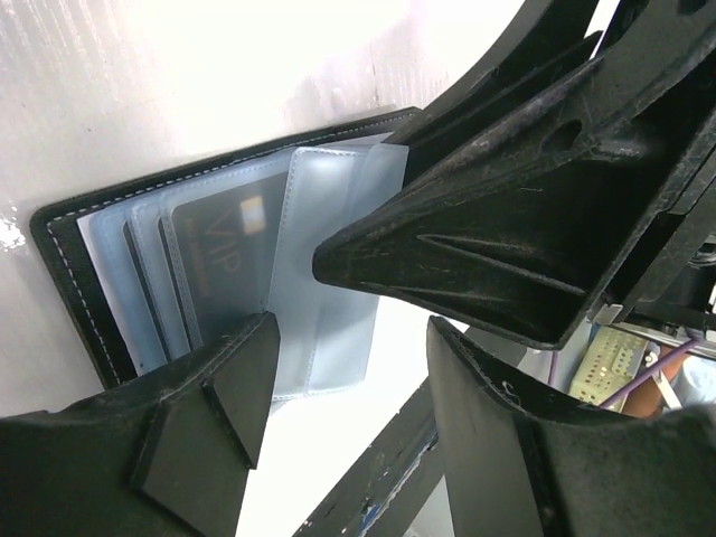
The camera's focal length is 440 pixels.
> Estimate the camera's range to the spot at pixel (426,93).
~215 mm
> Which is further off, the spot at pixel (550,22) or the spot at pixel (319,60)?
the spot at pixel (319,60)
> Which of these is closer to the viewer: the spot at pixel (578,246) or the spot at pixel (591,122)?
the spot at pixel (591,122)
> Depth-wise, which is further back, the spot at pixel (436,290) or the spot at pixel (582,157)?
the spot at pixel (436,290)
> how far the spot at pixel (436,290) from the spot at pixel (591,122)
~61 mm
